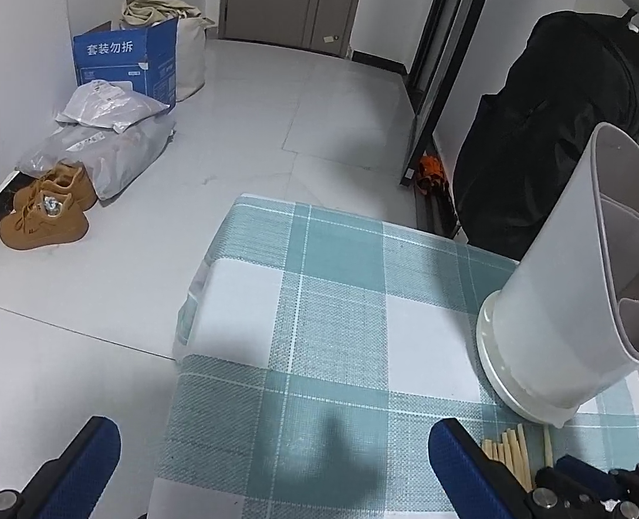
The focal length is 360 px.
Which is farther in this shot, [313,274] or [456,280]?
[456,280]

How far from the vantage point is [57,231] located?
691 millimetres

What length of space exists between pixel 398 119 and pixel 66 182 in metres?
1.377

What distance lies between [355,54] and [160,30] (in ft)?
5.151

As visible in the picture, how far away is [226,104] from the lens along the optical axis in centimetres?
134.1

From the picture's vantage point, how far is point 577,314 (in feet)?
0.508

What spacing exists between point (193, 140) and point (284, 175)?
346 millimetres

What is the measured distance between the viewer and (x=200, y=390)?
176 mm

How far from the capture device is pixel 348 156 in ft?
4.000

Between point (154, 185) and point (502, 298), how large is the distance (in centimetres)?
93.3

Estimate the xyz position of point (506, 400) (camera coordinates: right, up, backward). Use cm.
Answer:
(13.0, -8.8, -20.8)

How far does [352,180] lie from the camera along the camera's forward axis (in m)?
1.120

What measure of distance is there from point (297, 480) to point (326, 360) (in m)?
0.073

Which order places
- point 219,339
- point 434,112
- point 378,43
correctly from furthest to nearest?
1. point 378,43
2. point 434,112
3. point 219,339

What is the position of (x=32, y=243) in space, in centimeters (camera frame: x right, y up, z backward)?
(-68.5, 7.3, -67.9)

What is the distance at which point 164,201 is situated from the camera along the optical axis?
0.884 metres

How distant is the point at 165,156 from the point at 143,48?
37.6 cm

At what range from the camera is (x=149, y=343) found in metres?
0.617

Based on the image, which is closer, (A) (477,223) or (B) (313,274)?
(B) (313,274)

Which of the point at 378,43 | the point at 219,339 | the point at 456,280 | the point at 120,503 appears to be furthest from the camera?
the point at 378,43

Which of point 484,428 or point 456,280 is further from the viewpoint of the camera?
point 456,280

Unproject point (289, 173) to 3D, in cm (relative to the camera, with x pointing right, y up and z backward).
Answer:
(-8.5, 25.9, -107.0)

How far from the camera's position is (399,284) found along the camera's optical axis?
0.265m
